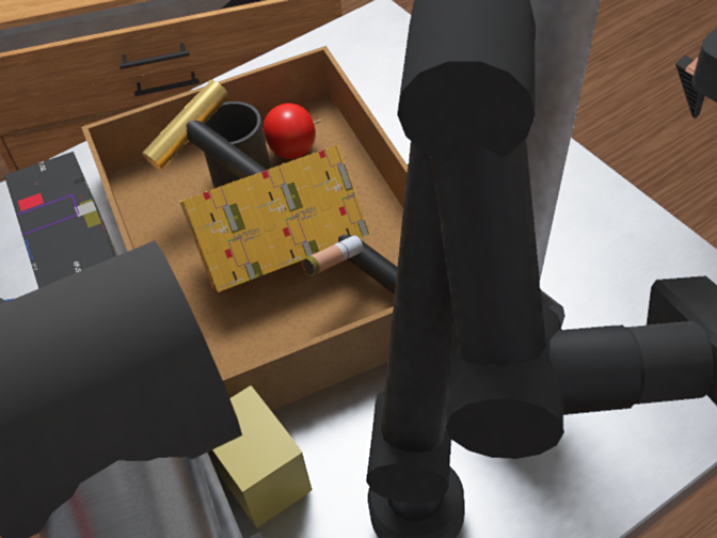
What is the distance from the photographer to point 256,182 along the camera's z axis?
977mm

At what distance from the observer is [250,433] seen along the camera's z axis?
0.842 meters

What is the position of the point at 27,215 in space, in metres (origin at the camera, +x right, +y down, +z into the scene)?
(-0.240, -0.039, 0.711)

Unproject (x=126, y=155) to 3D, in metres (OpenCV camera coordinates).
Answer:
(-0.273, -0.134, 1.157)

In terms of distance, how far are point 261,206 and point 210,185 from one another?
0.177 m

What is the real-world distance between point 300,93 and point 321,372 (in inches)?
16.32

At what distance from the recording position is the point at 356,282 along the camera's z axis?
102.4 cm

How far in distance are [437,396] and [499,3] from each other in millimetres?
298

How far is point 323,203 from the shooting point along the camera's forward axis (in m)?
0.994

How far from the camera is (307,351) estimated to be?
35.20 inches

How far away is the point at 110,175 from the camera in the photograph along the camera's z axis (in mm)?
1162

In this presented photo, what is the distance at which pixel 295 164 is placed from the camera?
3.232 feet

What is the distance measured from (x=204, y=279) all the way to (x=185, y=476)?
26.77 inches

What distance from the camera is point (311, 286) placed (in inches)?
40.40

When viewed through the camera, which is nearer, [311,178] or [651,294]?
[651,294]

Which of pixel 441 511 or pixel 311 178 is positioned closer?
pixel 441 511

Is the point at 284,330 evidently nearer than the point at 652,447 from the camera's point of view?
No
